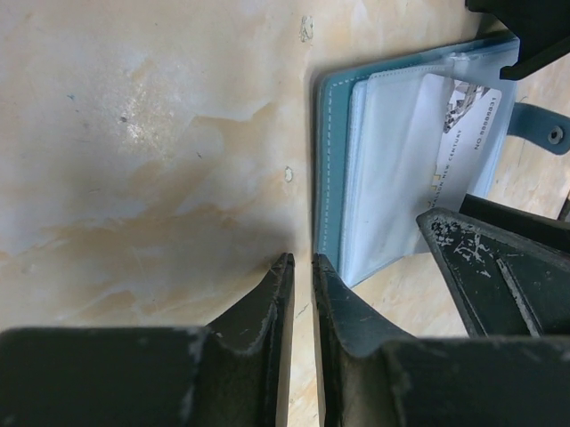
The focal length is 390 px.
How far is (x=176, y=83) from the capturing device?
0.099 m

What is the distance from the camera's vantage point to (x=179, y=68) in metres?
0.098

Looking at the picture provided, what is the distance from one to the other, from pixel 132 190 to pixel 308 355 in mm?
129

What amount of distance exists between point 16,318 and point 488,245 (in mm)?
163

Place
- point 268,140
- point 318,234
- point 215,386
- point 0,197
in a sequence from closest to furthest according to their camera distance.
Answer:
point 215,386
point 0,197
point 268,140
point 318,234

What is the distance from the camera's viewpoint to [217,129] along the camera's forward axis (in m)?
0.111

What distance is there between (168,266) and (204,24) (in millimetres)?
69

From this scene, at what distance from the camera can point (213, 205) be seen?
0.120m

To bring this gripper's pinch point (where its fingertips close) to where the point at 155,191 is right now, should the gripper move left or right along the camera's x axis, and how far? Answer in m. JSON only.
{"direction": "left", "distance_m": 0.042}

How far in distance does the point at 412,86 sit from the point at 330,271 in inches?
3.23

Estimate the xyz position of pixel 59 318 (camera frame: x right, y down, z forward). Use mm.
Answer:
(-58, 27, 102)

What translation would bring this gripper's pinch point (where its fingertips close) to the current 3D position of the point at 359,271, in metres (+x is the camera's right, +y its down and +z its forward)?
(0.029, 0.009, 0.035)

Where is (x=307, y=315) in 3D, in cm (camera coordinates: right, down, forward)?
(1.1, 4.7, 17.7)

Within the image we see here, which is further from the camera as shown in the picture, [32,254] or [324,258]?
[324,258]

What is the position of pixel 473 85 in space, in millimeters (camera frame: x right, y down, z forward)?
(86, -58, 170)

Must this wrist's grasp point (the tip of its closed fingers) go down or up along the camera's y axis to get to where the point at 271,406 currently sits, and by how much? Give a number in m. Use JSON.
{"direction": "down", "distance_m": 0.019}

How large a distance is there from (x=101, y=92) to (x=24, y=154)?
0.021m

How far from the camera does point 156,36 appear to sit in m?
0.091

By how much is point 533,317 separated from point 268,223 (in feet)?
0.379

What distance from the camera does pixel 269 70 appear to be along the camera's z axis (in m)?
0.115

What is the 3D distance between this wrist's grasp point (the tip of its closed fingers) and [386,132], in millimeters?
61

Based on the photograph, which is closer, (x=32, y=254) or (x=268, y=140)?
(x=32, y=254)

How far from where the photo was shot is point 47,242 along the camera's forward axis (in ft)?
0.305

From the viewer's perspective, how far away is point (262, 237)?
139mm

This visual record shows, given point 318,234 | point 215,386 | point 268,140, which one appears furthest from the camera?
point 318,234

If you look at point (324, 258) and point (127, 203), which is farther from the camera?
point (324, 258)

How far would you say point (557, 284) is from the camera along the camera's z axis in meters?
0.147
